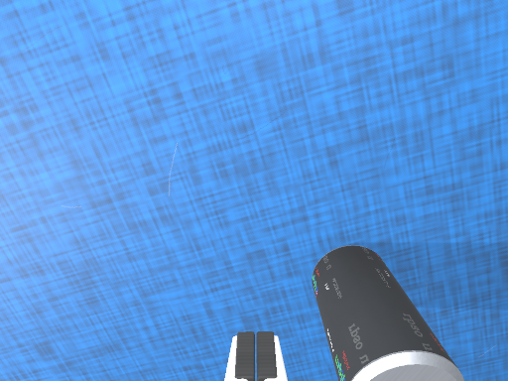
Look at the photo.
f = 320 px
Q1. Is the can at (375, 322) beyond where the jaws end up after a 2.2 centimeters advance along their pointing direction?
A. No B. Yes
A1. B

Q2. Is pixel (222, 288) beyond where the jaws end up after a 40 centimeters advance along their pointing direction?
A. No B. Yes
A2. A

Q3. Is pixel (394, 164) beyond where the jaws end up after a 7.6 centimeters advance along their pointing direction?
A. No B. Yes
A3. B

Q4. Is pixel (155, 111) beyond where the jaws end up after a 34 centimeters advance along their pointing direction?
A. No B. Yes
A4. A

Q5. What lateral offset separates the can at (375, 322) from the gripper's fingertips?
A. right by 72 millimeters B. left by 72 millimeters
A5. A

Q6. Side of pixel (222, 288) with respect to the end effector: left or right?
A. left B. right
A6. A

